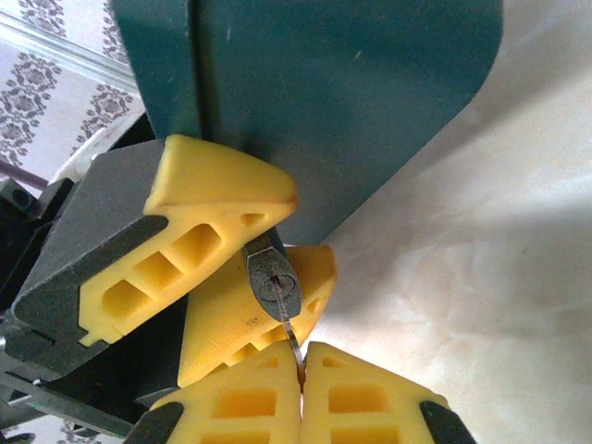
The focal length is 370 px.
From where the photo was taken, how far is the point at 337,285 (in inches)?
7.50

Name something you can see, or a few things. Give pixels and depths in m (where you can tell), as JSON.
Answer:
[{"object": "dark teal slab", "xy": [351, 92], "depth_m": 0.089}, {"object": "thin metal key", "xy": [290, 335]}, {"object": "small dark padlock", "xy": [275, 277], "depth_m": 0.105}]

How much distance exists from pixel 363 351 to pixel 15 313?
12.5cm

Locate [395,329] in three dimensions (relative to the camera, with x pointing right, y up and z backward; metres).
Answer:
(0.040, -0.041, -0.145)

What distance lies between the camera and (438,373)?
122 millimetres

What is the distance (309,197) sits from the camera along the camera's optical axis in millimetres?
138

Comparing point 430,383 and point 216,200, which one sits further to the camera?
point 430,383

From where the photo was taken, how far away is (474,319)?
0.12 meters

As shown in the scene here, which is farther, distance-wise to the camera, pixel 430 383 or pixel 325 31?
pixel 430 383

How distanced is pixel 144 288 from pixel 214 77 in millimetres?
54

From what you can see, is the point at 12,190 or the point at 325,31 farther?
the point at 12,190

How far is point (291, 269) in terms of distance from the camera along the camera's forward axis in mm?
103

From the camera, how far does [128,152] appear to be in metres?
0.11

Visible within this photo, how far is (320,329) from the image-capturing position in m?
0.19

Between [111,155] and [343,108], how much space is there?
0.240 feet

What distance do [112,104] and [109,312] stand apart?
2.584 feet

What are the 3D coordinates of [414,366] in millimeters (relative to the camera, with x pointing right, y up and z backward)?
(43, -51, -131)

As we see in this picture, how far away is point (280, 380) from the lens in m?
0.07
